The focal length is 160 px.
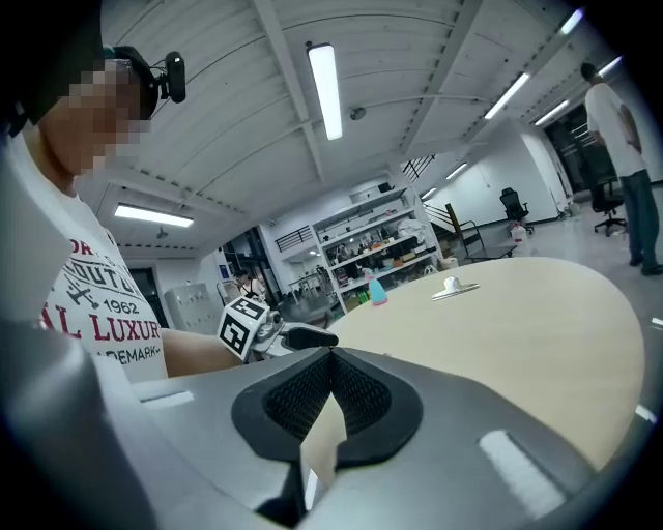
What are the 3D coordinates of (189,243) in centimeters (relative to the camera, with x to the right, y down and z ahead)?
(-348.9, -51.1, 301.2)

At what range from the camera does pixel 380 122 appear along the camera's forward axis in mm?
1980

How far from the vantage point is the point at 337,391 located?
0.093 m

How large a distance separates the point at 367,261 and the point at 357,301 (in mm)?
821

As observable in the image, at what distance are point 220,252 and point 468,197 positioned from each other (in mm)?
8239

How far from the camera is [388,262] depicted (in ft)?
9.433

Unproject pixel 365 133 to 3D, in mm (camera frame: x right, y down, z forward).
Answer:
(555, -2233, 2161)

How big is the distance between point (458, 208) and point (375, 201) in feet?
14.299

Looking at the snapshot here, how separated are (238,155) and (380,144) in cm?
256.0

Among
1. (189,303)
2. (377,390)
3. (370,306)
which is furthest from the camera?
(189,303)

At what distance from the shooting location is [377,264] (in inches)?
118.73

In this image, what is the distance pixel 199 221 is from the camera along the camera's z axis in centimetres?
251.4

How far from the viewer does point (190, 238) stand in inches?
112.47

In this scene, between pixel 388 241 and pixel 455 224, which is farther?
pixel 455 224

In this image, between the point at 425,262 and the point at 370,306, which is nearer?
the point at 370,306

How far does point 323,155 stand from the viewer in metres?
2.440

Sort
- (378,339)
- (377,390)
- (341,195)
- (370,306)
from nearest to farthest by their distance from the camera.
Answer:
(377,390) < (378,339) < (370,306) < (341,195)

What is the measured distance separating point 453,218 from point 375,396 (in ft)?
20.461

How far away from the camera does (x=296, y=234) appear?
4646mm

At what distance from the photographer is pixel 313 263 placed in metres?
4.855

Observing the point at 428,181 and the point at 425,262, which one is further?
the point at 428,181

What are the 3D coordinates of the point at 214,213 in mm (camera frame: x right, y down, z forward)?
(-2097, -912, 2343)

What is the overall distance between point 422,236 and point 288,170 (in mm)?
2607
